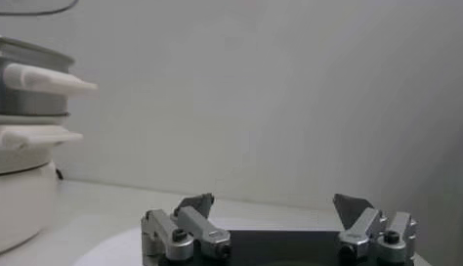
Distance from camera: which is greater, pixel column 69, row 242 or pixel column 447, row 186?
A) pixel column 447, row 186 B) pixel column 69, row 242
A
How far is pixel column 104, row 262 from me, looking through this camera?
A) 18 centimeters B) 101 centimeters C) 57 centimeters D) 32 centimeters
D
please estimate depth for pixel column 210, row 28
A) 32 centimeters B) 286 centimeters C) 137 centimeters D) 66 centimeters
D
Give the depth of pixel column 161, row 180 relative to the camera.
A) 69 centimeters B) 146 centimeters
A
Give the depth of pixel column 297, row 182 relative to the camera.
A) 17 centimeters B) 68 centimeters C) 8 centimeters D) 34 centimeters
B
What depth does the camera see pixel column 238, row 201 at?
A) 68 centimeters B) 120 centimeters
A
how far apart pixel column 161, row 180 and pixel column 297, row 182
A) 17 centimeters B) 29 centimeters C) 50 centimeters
B
